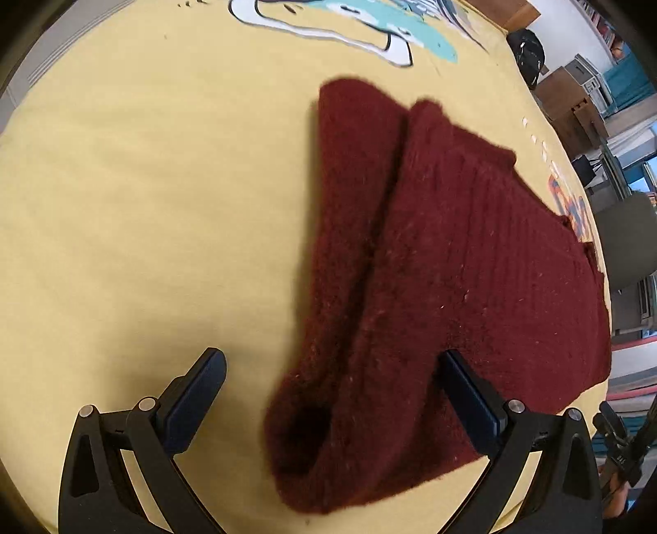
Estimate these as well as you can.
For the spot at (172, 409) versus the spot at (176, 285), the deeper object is the spot at (176, 285).
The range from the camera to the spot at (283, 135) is 0.13 metres.
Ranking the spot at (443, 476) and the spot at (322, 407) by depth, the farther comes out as the spot at (443, 476).
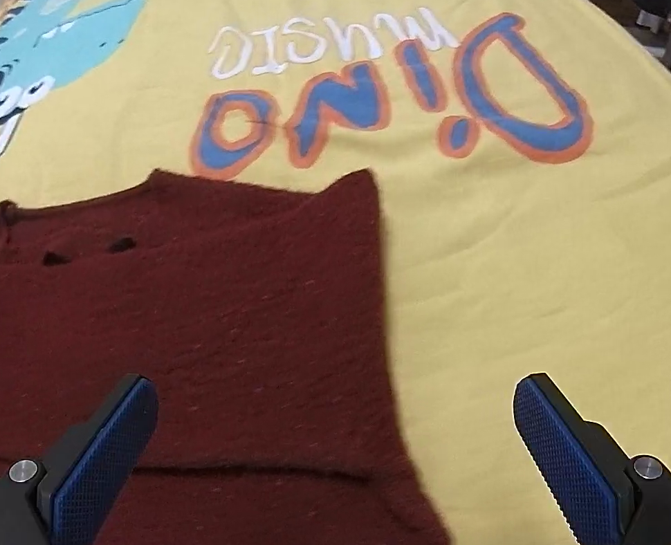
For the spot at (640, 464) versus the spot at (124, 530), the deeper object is the spot at (124, 530).
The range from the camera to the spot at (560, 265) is 0.25 metres.
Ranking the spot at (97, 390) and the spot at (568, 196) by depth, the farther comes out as the spot at (568, 196).
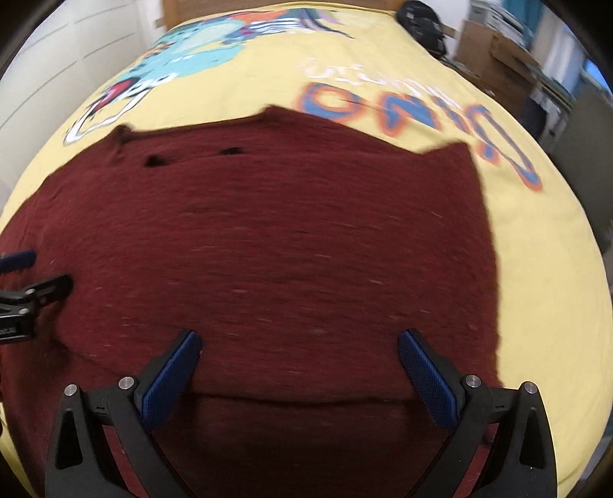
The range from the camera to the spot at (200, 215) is 0.13 metres.
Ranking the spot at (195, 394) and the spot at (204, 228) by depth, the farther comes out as the spot at (204, 228).
